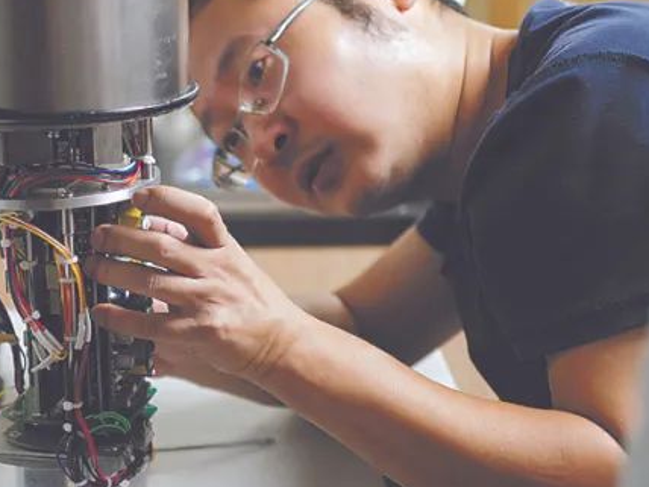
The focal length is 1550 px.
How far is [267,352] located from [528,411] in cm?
19

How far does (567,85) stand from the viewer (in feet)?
3.56

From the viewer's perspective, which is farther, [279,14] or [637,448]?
[279,14]

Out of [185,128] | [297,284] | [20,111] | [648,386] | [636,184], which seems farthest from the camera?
[185,128]

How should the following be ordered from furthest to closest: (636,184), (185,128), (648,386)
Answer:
1. (185,128)
2. (636,184)
3. (648,386)

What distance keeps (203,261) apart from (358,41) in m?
0.39

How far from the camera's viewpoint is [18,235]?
37.1 inches

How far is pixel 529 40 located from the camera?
4.22 ft

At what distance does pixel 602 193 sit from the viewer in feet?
3.46

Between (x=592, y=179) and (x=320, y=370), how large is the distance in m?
0.23

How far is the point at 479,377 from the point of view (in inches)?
58.9

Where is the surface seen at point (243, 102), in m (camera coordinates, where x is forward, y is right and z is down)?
(1.34, -0.07, -0.12)

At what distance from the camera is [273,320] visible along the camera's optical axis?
42.0 inches

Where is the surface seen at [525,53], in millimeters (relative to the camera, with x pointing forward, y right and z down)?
(1287, 168, -158)

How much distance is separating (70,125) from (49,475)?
23cm

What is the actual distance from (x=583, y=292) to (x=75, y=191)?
1.15 ft

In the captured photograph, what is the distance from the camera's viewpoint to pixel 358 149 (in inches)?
53.1

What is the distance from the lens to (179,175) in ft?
6.38

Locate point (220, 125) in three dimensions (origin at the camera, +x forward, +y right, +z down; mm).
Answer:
(1353, -90, -103)

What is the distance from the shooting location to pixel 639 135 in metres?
1.06

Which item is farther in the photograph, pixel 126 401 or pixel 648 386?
pixel 126 401

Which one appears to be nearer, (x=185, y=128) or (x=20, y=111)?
(x=20, y=111)

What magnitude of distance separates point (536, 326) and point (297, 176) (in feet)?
1.21
